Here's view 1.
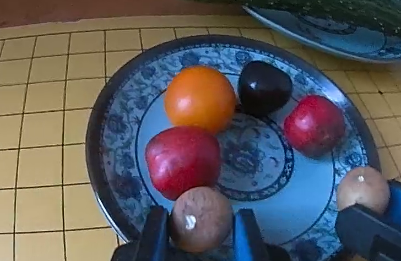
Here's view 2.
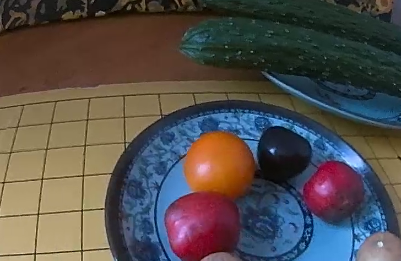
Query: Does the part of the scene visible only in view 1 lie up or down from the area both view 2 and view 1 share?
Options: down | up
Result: down
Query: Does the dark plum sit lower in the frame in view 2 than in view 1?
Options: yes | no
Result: yes
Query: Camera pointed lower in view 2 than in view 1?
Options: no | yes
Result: no
